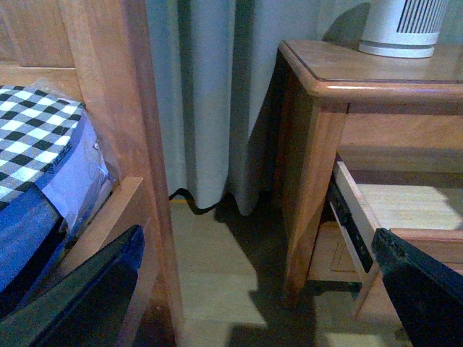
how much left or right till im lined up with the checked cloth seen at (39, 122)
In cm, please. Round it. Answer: Left 18 centimetres.
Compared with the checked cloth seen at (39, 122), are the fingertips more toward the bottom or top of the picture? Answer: Bottom.
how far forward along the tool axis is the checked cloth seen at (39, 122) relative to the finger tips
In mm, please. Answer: 170 millimetres.
